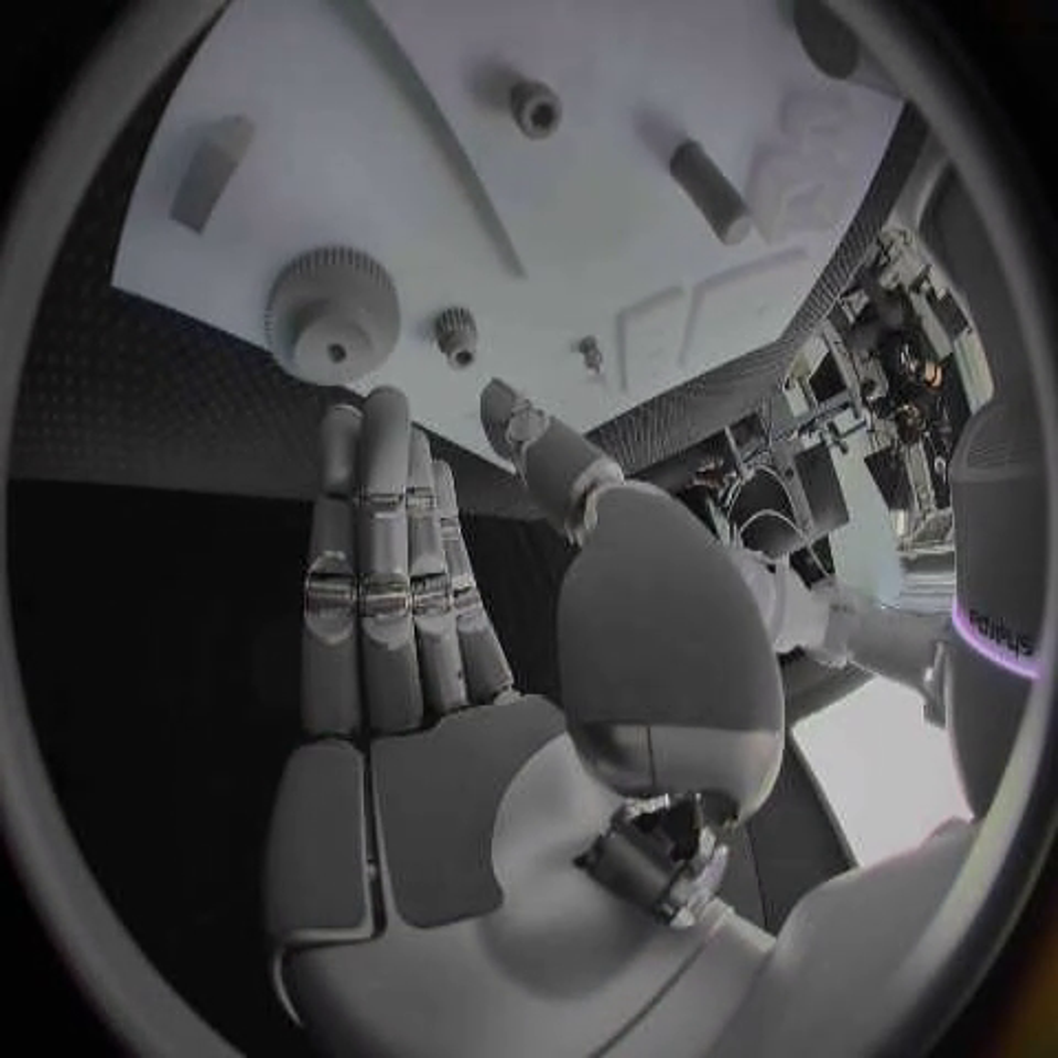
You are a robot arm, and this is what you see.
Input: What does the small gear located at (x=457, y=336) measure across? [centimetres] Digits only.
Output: 2.2
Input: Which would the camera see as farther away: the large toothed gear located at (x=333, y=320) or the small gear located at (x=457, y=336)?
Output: small gear
